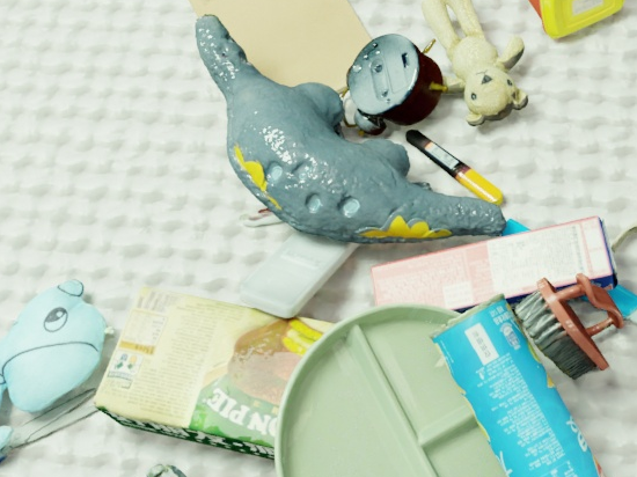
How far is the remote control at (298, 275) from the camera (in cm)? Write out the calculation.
Edge pixels: (240, 299), (357, 245)
Real size parallel to the image plane ≈ 11.5 cm
Apparent size = sqrt((357 - 240)^2 + (299 - 245)^2) = 129 px
Focal length ≈ 1060 px
Depth = focal length * real size / apparent size = 1060 * 11.5 / 129 = 94.5 cm
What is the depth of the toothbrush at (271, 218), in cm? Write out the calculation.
Edge pixels: (240, 220), (432, 189)
Real size parallel to the image plane ≈ 18.5 cm
Apparent size = sqrt((432 - 240)^2 + (220 - 189)^2) = 194 px
Depth = focal length * real size / apparent size = 1060 * 18.5 / 194 = 101.1 cm
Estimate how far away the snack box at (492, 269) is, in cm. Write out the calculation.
Edge pixels: (372, 290), (610, 251)
Real size parallel to the image plane ≈ 21.0 cm
Apparent size = sqrt((610 - 372)^2 + (290 - 251)^2) = 241 px
Depth = focal length * real size / apparent size = 1060 * 21.0 / 241 = 92.4 cm
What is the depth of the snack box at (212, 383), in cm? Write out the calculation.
Edge pixels: (96, 405), (330, 324)
Real size parallel to the image plane ≈ 21.3 cm
Apparent size = sqrt((330 - 96)^2 + (405 - 324)^2) = 248 px
Depth = focal length * real size / apparent size = 1060 * 21.3 / 248 = 91.0 cm
